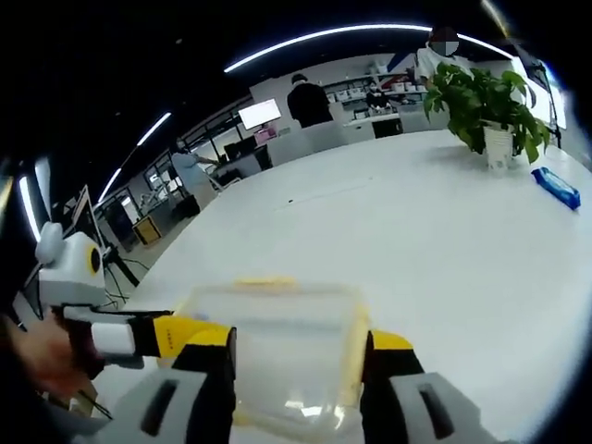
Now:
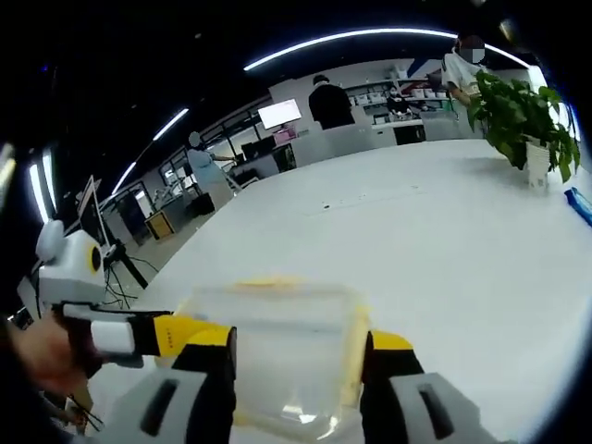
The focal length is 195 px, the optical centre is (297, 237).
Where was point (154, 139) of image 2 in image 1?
[138, 144]
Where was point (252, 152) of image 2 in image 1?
[234, 152]
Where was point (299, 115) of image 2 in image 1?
[278, 114]
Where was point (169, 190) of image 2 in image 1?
[155, 194]
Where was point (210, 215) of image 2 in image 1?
[195, 216]
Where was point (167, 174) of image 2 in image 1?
[152, 178]
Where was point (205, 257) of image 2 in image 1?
[192, 251]
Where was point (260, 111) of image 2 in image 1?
[241, 112]
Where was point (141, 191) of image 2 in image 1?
[127, 198]
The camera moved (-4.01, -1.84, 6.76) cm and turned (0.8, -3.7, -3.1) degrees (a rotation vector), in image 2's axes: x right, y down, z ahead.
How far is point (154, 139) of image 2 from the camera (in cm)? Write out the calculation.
Same point in image 1: (138, 144)
Lens distortion: too large to triangulate
Depth by eye ≈ 339.9 cm
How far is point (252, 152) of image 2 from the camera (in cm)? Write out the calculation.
Same point in image 1: (234, 152)
Lens distortion: too large to triangulate
Depth by eye ≈ 441.4 cm
